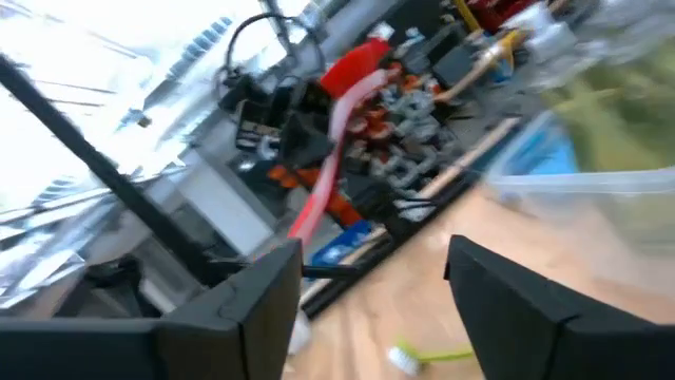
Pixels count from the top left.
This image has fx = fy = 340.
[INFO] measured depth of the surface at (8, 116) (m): 3.18
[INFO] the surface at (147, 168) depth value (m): 4.88
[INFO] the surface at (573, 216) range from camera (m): 0.29
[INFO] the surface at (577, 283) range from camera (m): 0.35
